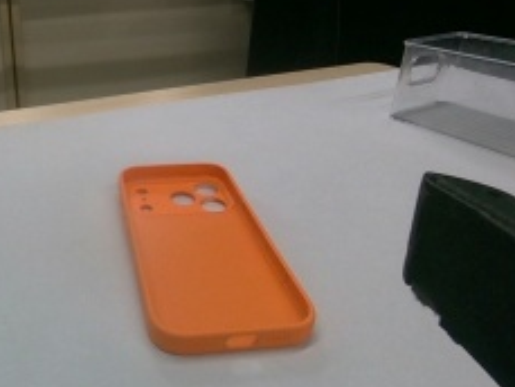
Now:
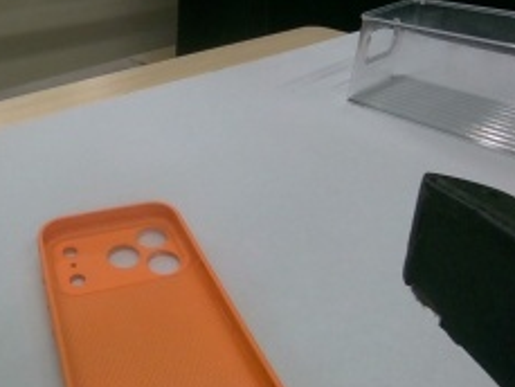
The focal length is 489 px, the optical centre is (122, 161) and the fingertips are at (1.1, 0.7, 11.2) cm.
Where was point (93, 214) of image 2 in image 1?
[161, 166]
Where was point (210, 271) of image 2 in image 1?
[250, 211]
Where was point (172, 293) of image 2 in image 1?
[218, 223]
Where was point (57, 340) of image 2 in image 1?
[130, 235]
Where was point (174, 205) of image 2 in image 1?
[226, 167]
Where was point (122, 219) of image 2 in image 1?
[184, 174]
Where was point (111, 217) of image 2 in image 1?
[175, 171]
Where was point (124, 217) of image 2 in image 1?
[186, 173]
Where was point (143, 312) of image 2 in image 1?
[194, 231]
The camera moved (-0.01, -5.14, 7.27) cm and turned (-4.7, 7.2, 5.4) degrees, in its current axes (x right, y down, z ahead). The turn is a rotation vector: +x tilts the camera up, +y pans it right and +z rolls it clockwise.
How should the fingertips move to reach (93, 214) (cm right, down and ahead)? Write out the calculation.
In image 1: (161, 166)
Lens distortion: small
Corrected for the turn = (161, 166) rotated by (4.7, -7.2, -5.4) degrees = (98, 125)
Shift in y = 125 - 214 = -89 px
Pixels from centre = 125 - 161 = -36 px
Depth = (focal length * move down - pixels from centre * move ahead) / shift = (489 * (-5.14) - (-36) * 7.27) / (-89) = (-2513.46 - (-261.72)) / (-89) = -2251.74 / (-89) = 25.3 cm
Right of the camera = (x - centre x) * depth / focal length = (93 - 122) * 25.3 / 489 = -1.5 cm
Down from the camera = (y - centre y) * depth / focal length = (214 - 161) * 25.3 / 489 = 2.7 cm
Offset = (right, down, depth) - fingertips = (-1.5, 2.7, 25.3) - (1.1, 0.7, 11.2) = (-2.6, 2.0, 14.1) cm
Would the fingertips close on that exact spot? no
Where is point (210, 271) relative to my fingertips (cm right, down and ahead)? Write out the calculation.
In image 1: (250, 211)
Lens distortion: small
Corrected for the turn = (250, 211) rotated by (4.7, -7.2, -5.4) degrees = (188, 161)
Shift in y = 161 - 271 = -110 px
Pixels from centre = 161 - 161 = 0 px
Depth = (focal length * move down - pixels from centre * move ahead) / shift = (489 * (-5.14) - 0 * 7.27) / (-110) = (-2513.46 - 0) / (-110) = -2513.46 / (-110) = 22.8 cm
Right of the camera = (x - centre x) * depth / focal length = (210 - 122) * 22.8 / 489 = 4.1 cm
Down from the camera = (y - centre y) * depth / focal length = (271 - 161) * 22.8 / 489 = 5.1 cm
Offset = (right, down, depth) - fingertips = (4.1, 5.1, 22.8) - (1.1, 0.7, 11.2) = (3.0, 4.4, 11.6) cm
Would the fingertips close on that exact spot? no
